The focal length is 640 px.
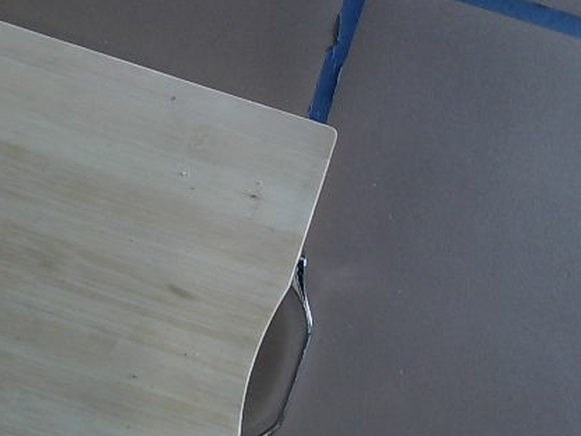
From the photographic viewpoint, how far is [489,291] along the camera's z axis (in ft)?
1.116

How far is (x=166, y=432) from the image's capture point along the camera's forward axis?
31.8 centimetres

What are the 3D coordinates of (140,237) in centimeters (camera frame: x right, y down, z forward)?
(-7.4, 1.0, 31.3)

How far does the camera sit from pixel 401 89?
33.1cm

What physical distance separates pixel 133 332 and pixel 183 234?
0.179ft

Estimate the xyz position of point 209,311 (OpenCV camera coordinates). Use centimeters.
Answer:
(-4.0, 4.6, 31.7)

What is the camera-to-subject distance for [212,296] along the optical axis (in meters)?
0.317

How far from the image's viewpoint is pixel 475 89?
33.4 centimetres

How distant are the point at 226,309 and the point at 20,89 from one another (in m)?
0.149

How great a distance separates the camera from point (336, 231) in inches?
13.03

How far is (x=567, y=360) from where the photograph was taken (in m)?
0.345

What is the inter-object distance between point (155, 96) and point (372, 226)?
127mm

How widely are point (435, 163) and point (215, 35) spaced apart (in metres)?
0.129

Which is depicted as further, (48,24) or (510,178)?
(510,178)

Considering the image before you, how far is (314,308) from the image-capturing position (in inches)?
13.06

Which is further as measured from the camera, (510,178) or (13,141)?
(510,178)

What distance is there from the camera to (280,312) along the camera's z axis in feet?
1.078

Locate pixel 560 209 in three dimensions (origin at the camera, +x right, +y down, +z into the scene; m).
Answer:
(0.137, -0.004, 0.341)

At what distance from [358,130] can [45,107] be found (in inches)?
6.17

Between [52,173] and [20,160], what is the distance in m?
0.017
